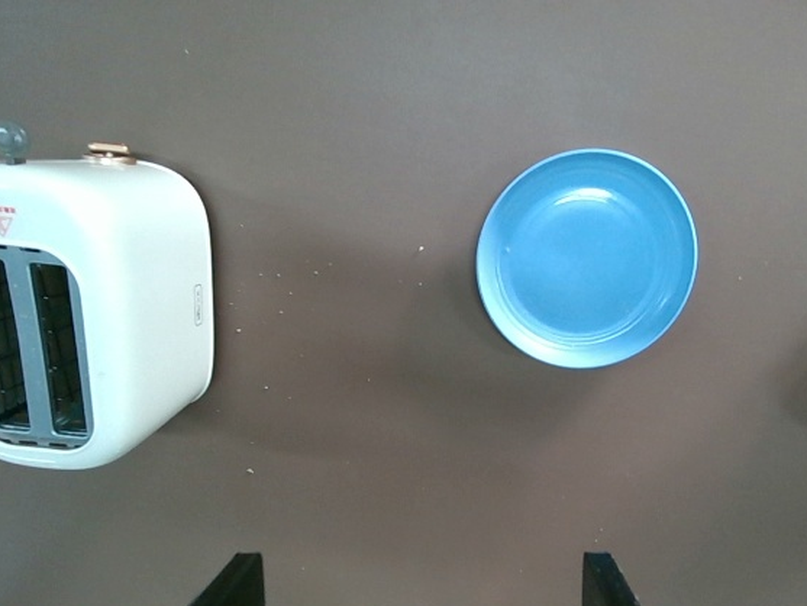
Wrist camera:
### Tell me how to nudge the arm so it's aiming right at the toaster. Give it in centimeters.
left: 23.4 / up: 8.6

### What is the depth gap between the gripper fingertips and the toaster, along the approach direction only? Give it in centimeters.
22.4

